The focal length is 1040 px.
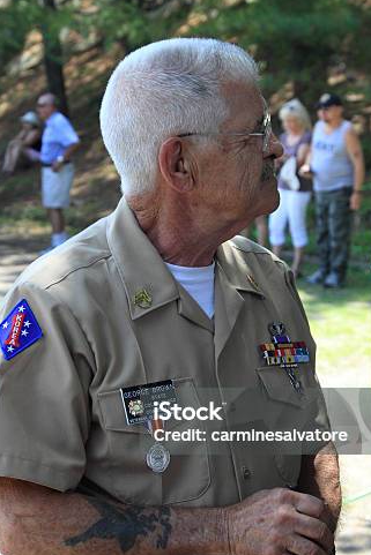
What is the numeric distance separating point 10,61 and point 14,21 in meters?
9.58

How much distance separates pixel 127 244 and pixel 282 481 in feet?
1.97

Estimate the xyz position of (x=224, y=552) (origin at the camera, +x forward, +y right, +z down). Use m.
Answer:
(1.98, 0.08, 0.53)

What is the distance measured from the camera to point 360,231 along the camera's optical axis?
13977mm

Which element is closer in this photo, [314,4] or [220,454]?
[220,454]

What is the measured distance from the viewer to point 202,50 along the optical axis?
214cm

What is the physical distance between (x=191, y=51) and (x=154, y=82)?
101 millimetres

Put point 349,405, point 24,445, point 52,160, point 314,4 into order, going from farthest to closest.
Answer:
point 314,4, point 52,160, point 349,405, point 24,445

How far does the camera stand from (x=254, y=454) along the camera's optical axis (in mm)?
2117

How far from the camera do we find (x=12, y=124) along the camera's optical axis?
2495cm

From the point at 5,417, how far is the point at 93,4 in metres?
18.2

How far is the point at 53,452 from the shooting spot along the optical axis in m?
1.92

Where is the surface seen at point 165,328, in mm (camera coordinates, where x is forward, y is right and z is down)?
(2102, -40, 103)

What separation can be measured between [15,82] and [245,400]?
2533 centimetres

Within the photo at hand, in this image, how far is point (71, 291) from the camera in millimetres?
2033

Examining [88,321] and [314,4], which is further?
[314,4]

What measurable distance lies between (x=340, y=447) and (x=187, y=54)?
104 cm

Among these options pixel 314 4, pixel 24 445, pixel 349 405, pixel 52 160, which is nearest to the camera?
pixel 24 445

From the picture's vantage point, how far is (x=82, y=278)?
2067 mm

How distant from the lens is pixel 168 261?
224 cm

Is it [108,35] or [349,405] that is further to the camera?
[108,35]

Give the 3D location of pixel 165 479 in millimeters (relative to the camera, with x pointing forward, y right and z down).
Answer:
(2013, -38, 393)

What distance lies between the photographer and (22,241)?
52.1 ft
